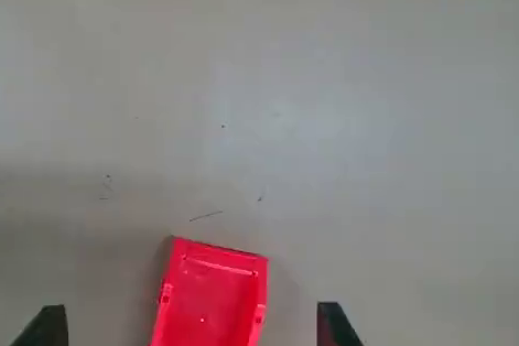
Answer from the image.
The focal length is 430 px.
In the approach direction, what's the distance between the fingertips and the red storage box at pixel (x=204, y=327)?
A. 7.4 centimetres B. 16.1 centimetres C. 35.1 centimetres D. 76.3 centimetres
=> C
